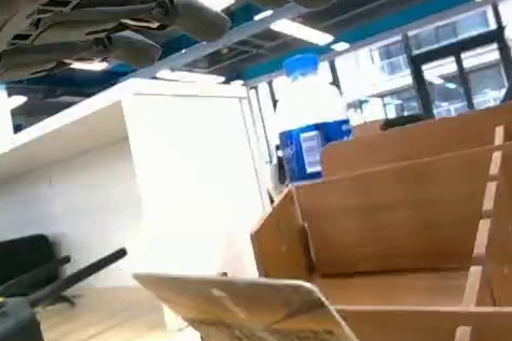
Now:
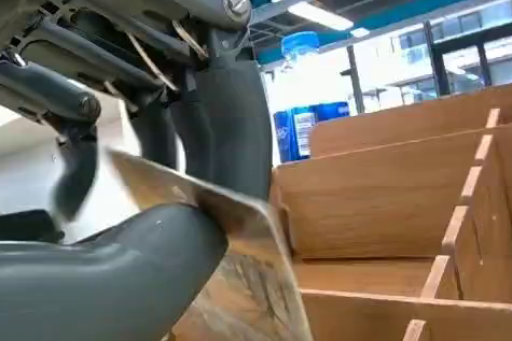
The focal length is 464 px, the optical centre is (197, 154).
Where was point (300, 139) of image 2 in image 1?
[307, 156]
